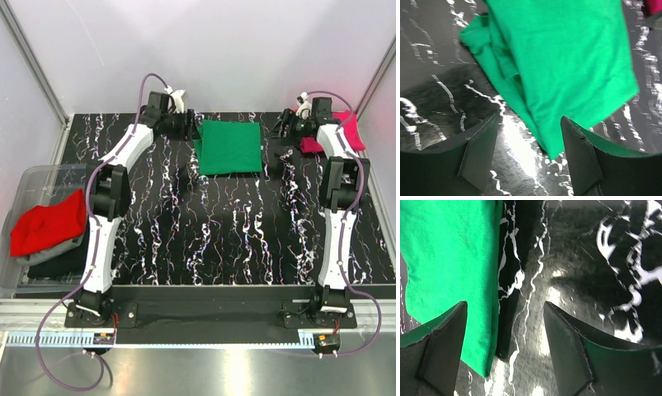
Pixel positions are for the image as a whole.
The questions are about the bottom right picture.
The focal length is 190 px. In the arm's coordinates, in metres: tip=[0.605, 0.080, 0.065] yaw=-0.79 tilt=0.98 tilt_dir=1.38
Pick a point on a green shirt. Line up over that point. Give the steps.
Green shirt: pixel (446, 253)
Where the gripper would land: (538, 295)
Gap right in the image ~ -0.108 m
Gap up in the image ~ 0.042 m
Image right, in the arm's axes = (cos(yaw), sin(yaw)) = (cos(-0.79), sin(-0.79)) = (0.704, -0.710)
Image up, in the arm's axes = (-sin(yaw), cos(yaw)) = (0.710, 0.704)
Move = gap right * image right + gap up * image up = -0.108 * (0.704, -0.710) + 0.042 * (0.710, 0.704) = (-0.046, 0.106) m
Goal = tip + move = (0.605, 0.080) + (-0.046, 0.106) = (0.559, 0.186) m
Length of the move = sqrt((-0.046)**2 + 0.106**2) = 0.116 m
Lined up already (within 0.02 m)? 0.116 >= 0.02, so no
